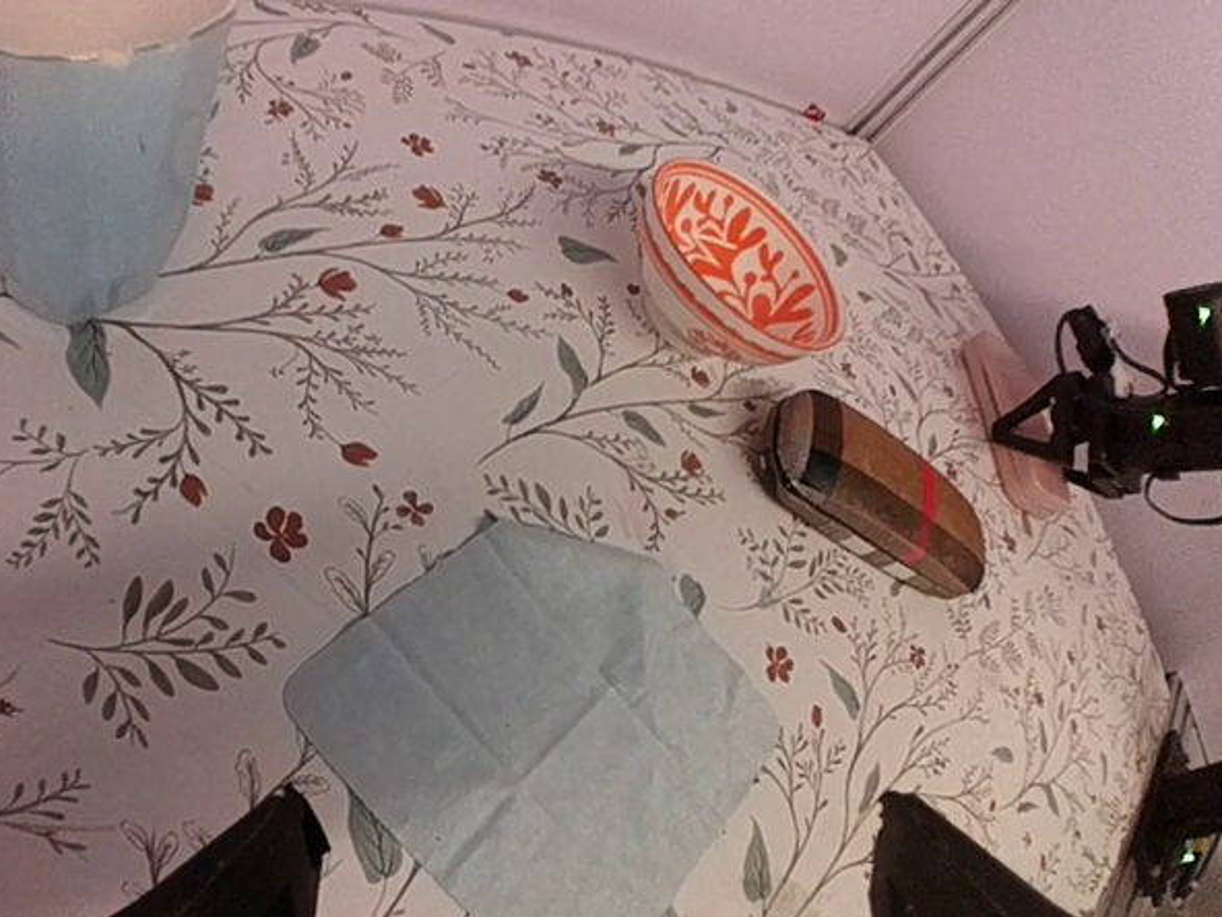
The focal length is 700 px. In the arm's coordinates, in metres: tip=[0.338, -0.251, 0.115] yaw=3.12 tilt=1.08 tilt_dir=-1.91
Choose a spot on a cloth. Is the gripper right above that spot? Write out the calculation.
Cloth: pixel (535, 713)
Spot straight below the gripper: (395, 846)
Offset right in the image ≈ 0.043 m
Offset up in the image ≈ 0.046 m
Image right, in the arm's axes = (cos(yaw), sin(yaw)) = (cos(3.12), sin(3.12)) = (-1.000, 0.022)
Image up, in the arm's axes = (-sin(yaw), cos(yaw)) = (-0.022, -1.000)
Move = offset right · image right + offset up · image up = 0.043 · (-1.000, 0.022) + 0.046 · (-0.022, -1.000) = (-0.044, -0.045) m
New position = tip + move = (0.338, -0.251) + (-0.044, -0.045) = (0.294, -0.296) m
Distance to move = √((-0.044)² + (-0.045)²) = 0.063 m
Lined up (within 0.02 m)? 0.063 ≥ 0.02, so no
